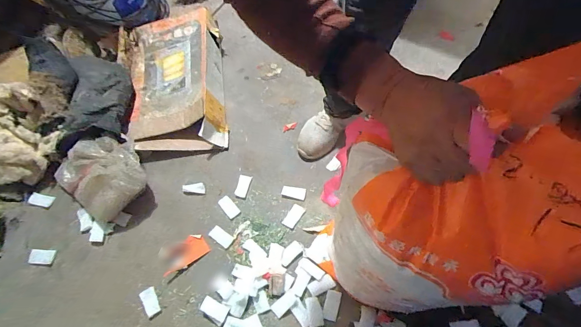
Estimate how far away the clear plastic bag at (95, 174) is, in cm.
93.0
